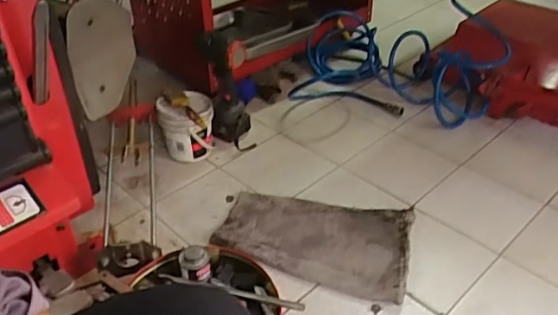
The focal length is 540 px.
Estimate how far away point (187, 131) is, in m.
1.198
